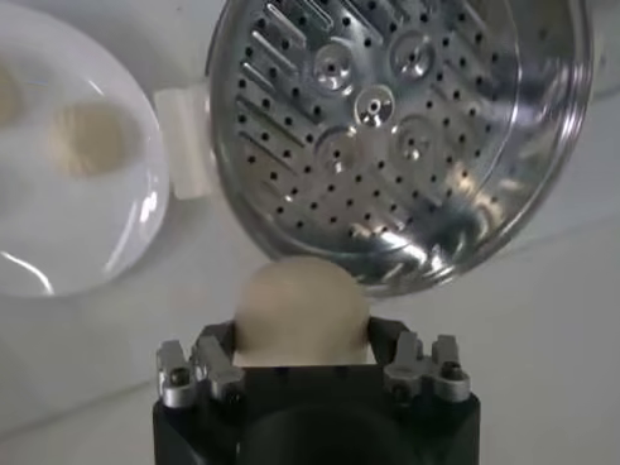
Q1. How far apart are the perforated tray seen at (393,128) and pixel (509,358) in real space, point to point? Tell me briefly.
A1. Close to 0.356m.

Q2. Has the perforated tray seen at (393,128) got more than 0.2m of space between it and the camera?
A2. Yes.

Q3. How far is pixel (532,332) from me, looking through this camera? Tell me briefly.
A3. 0.570m.

Q4. Please tell me whether pixel (288,101) or pixel (543,359) is farther from the camera. Tell me briefly.
A4. pixel (543,359)

